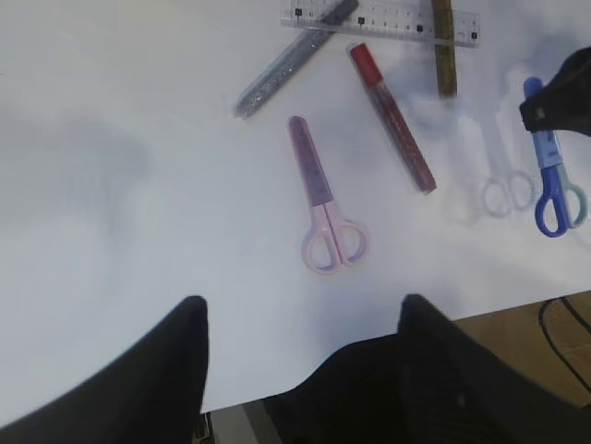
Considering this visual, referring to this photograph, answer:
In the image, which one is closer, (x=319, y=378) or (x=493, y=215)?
(x=319, y=378)

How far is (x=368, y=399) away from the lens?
36.4 cm

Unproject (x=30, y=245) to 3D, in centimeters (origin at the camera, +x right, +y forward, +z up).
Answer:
(-17.4, 29.9, -2.5)

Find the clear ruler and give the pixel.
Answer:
(383,18)

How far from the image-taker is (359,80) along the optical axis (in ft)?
1.18

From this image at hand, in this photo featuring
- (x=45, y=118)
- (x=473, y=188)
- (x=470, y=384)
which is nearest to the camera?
(x=470, y=384)

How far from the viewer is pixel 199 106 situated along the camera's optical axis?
1.078 feet

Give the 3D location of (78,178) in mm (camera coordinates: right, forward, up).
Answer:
(-147, 307, 19)

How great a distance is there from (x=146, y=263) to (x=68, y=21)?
0.17m

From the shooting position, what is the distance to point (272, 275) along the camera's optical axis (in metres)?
0.34

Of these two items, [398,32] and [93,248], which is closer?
[93,248]

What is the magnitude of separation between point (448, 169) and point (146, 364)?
1.114ft

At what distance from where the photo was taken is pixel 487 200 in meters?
0.39

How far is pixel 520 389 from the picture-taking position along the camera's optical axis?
7.6 centimetres

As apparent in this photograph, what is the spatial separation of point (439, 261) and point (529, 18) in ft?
0.75

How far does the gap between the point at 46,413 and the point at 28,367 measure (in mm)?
276

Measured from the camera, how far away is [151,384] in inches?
3.08

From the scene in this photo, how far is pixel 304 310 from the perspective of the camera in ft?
1.14
